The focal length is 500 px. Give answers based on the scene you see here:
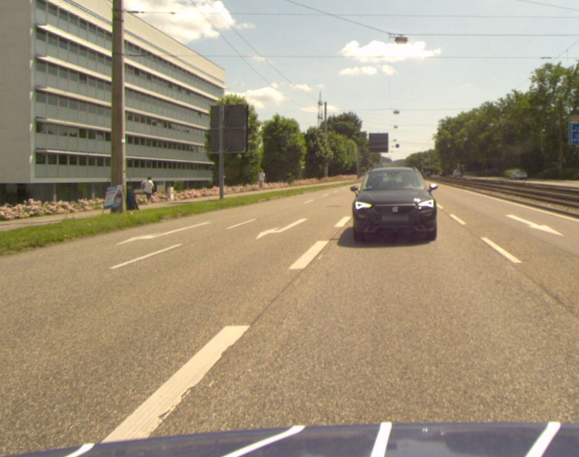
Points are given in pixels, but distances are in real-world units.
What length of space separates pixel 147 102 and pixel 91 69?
630 inches

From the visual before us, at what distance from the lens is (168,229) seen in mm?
16883

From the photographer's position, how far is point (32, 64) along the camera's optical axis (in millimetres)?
58133

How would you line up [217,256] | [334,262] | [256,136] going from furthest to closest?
[256,136] → [217,256] → [334,262]

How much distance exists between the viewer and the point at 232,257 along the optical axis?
10.6m

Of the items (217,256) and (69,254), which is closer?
(217,256)

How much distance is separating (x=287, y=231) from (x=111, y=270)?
5.44 meters

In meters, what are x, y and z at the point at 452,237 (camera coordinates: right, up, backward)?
(3.99, -0.24, -11.44)

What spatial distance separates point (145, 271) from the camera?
9.65 m

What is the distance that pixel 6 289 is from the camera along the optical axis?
8.94 metres

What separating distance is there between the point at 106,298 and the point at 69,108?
62853mm

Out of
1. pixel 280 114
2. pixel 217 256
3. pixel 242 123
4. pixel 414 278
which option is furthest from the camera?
pixel 280 114

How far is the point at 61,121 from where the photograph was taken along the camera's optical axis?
61.2m

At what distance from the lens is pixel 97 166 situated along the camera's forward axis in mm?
70085

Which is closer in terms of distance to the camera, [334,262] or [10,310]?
[10,310]

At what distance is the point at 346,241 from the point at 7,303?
6.48 m

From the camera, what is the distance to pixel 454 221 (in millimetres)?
14561

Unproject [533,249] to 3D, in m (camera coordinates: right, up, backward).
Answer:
(4.94, -0.45, -9.26)

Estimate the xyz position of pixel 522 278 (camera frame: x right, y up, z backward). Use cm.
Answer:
(349, -76, -691)

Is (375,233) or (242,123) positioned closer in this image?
(375,233)

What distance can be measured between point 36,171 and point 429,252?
5826cm

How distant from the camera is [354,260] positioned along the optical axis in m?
9.15

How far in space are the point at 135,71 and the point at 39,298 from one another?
75.4 meters
